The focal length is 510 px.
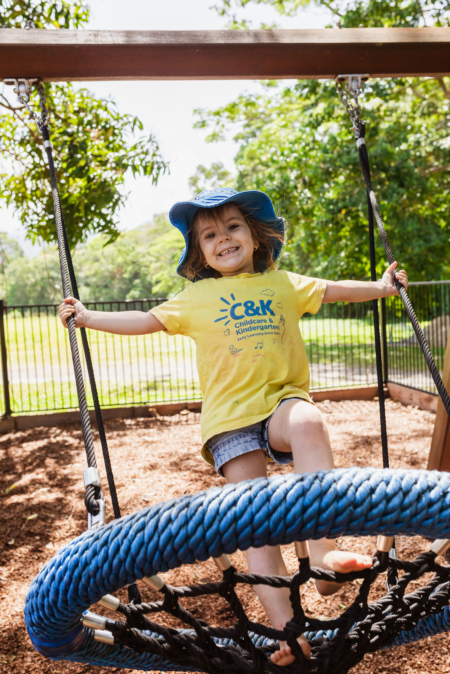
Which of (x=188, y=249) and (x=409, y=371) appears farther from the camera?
(x=409, y=371)

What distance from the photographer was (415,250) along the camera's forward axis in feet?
32.2

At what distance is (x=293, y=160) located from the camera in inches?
406

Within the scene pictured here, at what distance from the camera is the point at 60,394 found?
7.19m

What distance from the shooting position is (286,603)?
1.28 meters

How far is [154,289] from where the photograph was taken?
28.2 metres

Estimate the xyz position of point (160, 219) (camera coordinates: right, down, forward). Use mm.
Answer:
(-5600, -10185, 43875)

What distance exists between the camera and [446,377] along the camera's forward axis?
2736mm

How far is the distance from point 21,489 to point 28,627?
11.6ft

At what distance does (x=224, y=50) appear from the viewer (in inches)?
88.4

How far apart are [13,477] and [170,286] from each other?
23956 millimetres

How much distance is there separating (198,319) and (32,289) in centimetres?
4490

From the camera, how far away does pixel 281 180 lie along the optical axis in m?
10.3

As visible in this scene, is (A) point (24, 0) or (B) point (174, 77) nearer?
(B) point (174, 77)

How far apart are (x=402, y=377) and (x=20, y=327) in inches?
218

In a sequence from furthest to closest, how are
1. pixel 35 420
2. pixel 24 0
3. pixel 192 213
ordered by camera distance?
pixel 35 420, pixel 24 0, pixel 192 213

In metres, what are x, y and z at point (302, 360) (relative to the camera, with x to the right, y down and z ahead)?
(0.27, 0.08, 1.76)

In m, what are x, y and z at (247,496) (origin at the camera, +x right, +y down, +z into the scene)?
(0.03, 0.25, 0.79)

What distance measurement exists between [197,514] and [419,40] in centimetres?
246

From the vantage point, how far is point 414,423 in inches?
217

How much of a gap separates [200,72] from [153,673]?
2564 mm

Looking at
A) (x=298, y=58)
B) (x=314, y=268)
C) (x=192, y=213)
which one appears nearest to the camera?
(x=192, y=213)
